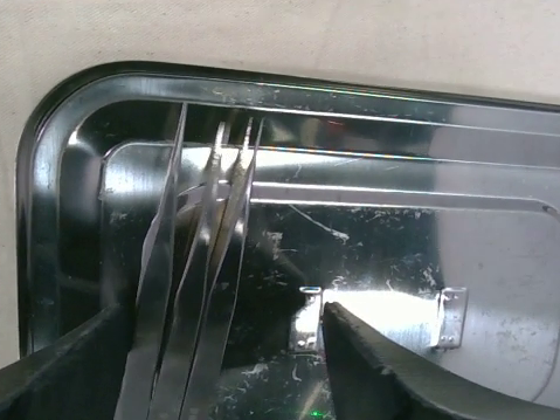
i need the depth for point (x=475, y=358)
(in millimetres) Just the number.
184

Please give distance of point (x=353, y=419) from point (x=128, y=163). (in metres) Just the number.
0.096

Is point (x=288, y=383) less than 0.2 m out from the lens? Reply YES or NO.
YES

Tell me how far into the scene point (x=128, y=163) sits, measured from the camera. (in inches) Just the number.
5.5

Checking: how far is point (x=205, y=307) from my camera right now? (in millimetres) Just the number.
146

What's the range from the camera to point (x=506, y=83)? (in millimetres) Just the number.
173

